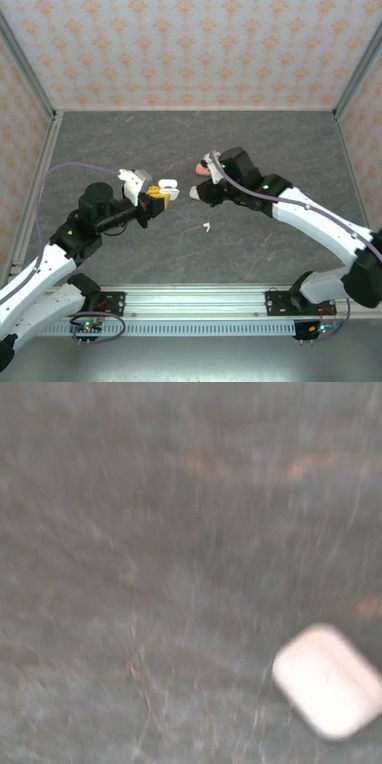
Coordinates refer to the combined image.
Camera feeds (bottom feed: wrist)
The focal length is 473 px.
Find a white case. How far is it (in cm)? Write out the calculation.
Position in the image: (329, 682)
Endpoints: (290, 642), (368, 724)
Size in pixels = √((368 − 290)² + (724 − 642)²) = 113 px
Actual size ≈ 6.0 cm
Distance from the camera = focal length × actual size ÷ size in pixels = 473 × 6.0 ÷ 113 = 25.1 cm
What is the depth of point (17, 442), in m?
0.41
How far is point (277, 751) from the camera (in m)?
0.27
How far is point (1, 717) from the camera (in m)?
0.33
